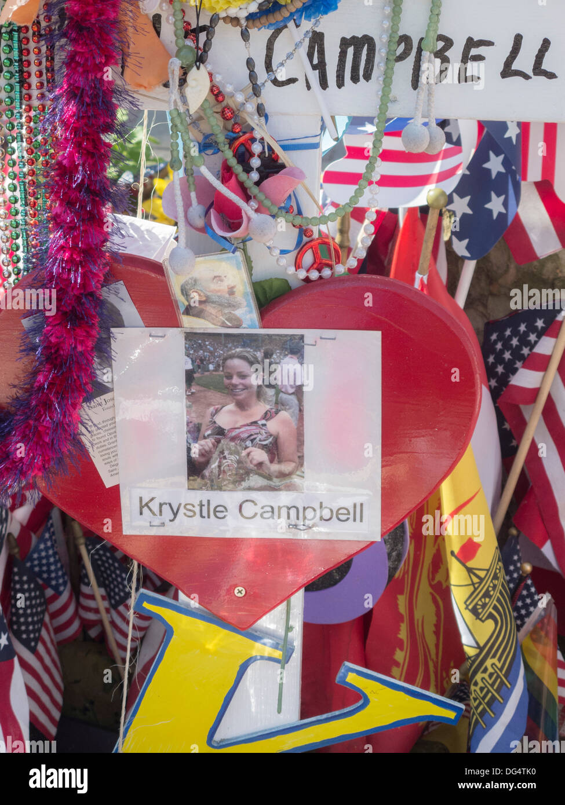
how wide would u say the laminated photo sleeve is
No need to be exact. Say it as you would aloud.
ten inches
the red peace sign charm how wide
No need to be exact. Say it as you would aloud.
two inches
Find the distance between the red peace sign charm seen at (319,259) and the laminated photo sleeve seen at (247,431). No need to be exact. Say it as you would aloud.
seven inches
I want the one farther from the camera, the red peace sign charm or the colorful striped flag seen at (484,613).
the colorful striped flag
